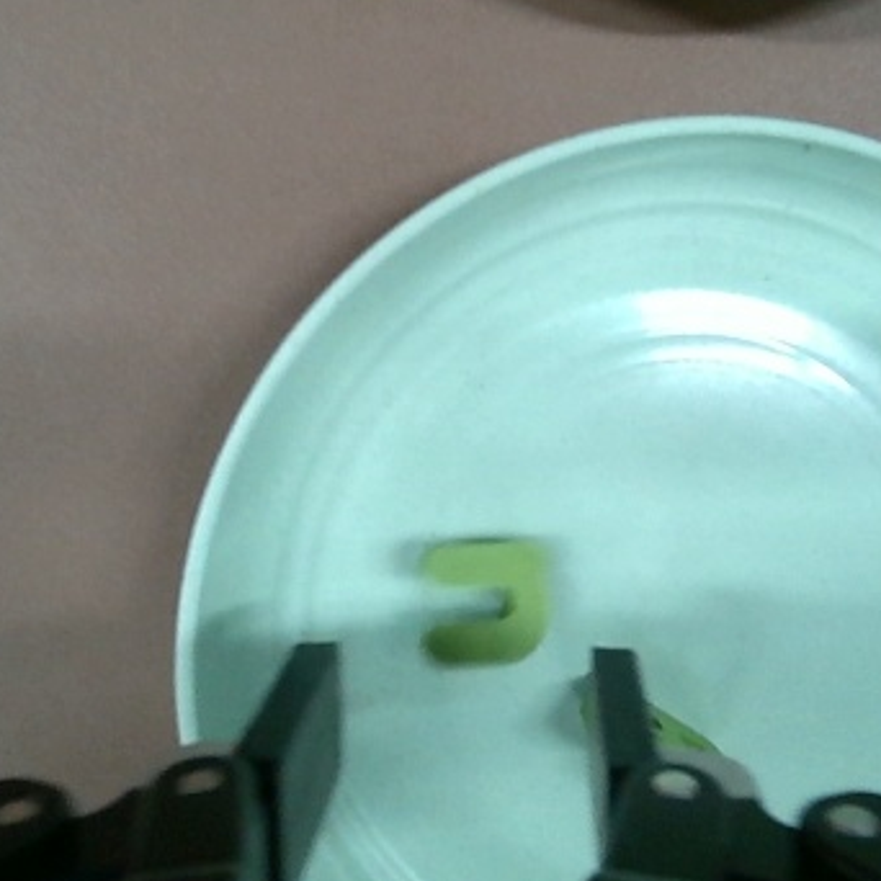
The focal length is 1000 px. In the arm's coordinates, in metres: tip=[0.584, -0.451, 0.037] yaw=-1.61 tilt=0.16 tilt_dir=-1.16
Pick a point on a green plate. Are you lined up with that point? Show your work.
Green plate: pixel (835, 457)
Going straight down, the gripper lands at: (451, 668)
Gap right in the picture ≈ 0.082 m
Gap up in the picture ≈ 0.038 m
Picture right, in the arm's axes = (cos(yaw), sin(yaw)) = (cos(-1.61), sin(-1.61)) = (-0.039, -0.999)
Picture up, in the arm's axes = (-sin(yaw), cos(yaw)) = (0.999, -0.039)
Move = gap right × picture right + gap up × picture up = 0.082 × (-0.039, -0.999) + 0.038 × (0.999, -0.039) = (0.035, -0.083) m
Target = tip + move = (0.584, -0.451) + (0.035, -0.083) = (0.619, -0.534) m
Distance to move = √(0.035² + (-0.083)²) = 0.090 m
Lined up (within 0.02 m)? 0.090 ≥ 0.02, so no
